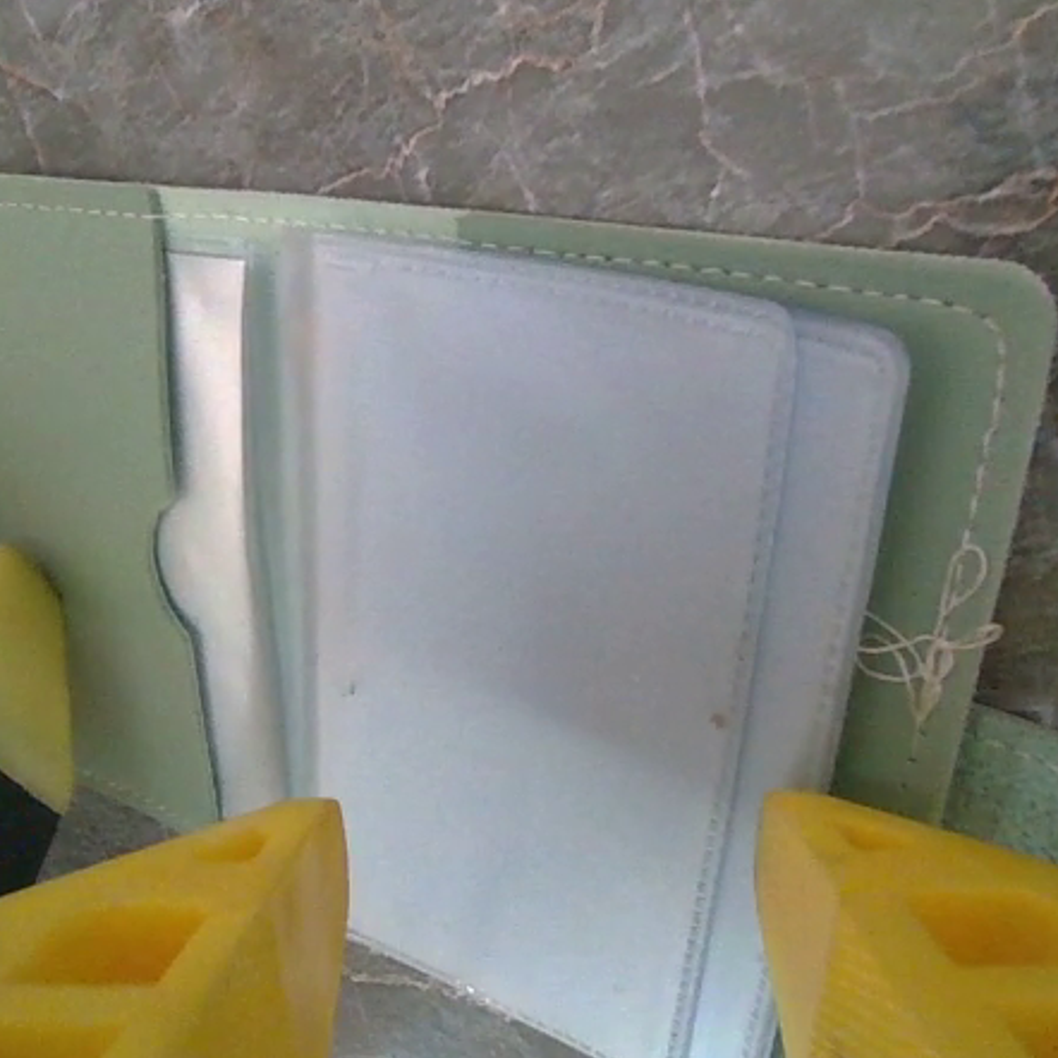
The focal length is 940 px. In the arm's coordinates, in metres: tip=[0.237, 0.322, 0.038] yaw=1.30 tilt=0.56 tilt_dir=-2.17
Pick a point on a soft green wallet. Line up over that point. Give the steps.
Soft green wallet: pixel (20, 281)
Where the gripper would land: (620, 756)
Error right in the picture ≈ -0.098 m
Error up in the picture ≈ 0.051 m
Picture right, in the arm's axes = (cos(yaw), sin(yaw)) = (cos(1.30), sin(1.30)) = (0.267, 0.964)
Picture up, in the arm's axes = (-sin(yaw), cos(yaw)) = (-0.964, 0.267)
Move = error right × picture right + error up × picture up = -0.098 × (0.267, 0.964) + 0.051 × (-0.964, 0.267) = (-0.075, -0.081) m
Goal = tip + move = (0.237, 0.322) + (-0.075, -0.081) = (0.162, 0.241) m
Length of the move = √((-0.075)² + (-0.081)²) = 0.110 m
Lined up to begin with (within 0.02 m)? 0.110 ≥ 0.02, so no
